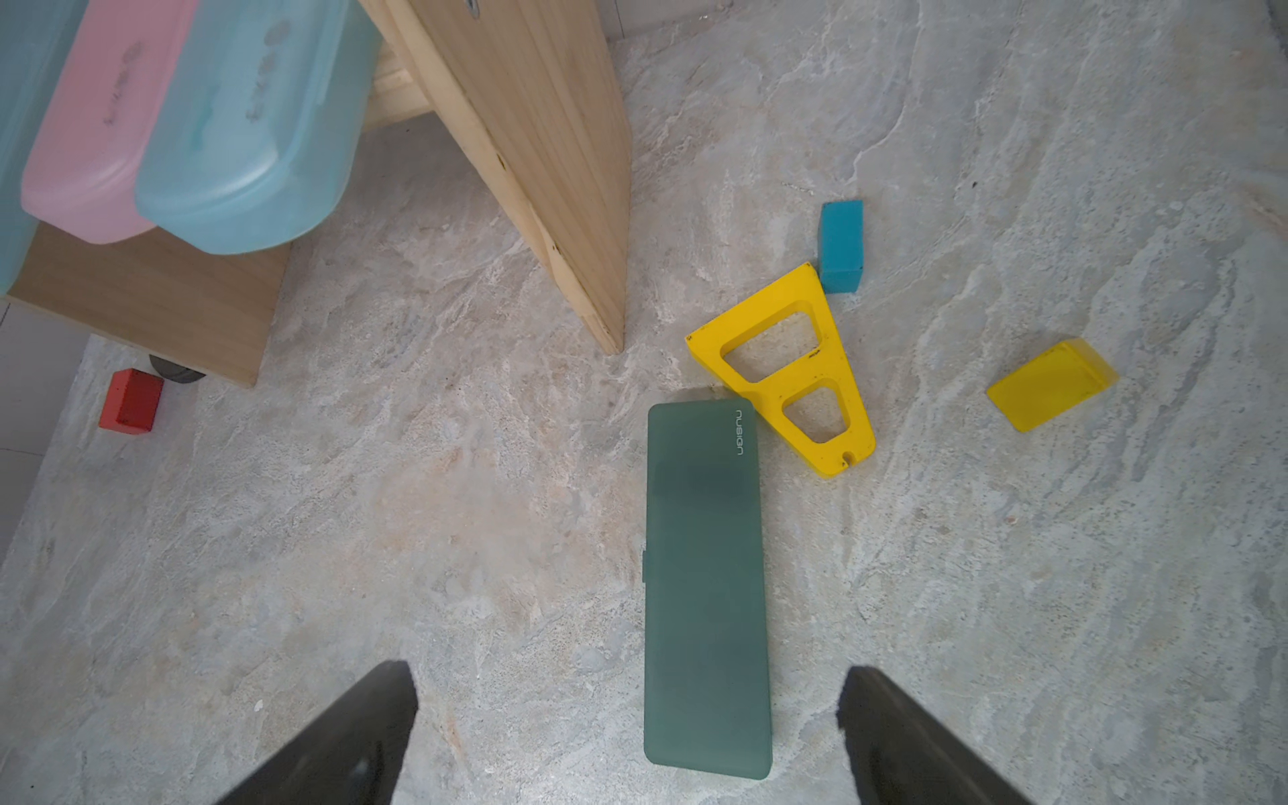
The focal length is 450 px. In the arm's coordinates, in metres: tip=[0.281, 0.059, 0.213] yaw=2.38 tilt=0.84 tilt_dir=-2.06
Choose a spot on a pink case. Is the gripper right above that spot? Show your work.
Pink case: pixel (104, 107)
Where the gripper would land: (718, 626)
Offset right in the picture ≈ -0.186 m
Offset up in the picture ≈ 0.171 m
Picture right, in the arm's axes = (cos(yaw), sin(yaw)) = (cos(2.38), sin(2.38)) = (-0.724, 0.690)
Picture up, in the arm's axes = (-sin(yaw), cos(yaw)) = (-0.690, -0.724)
Move = offset right · picture right + offset up · picture up = -0.186 · (-0.724, 0.690) + 0.171 · (-0.690, -0.724) = (0.017, -0.252) m
Target = tip + move = (0.281, 0.059) + (0.017, -0.252) = (0.298, -0.193) m
Distance to move = √(0.017² + (-0.252)²) = 0.253 m
Lined up (within 0.02 m)? 0.253 ≥ 0.02, so no
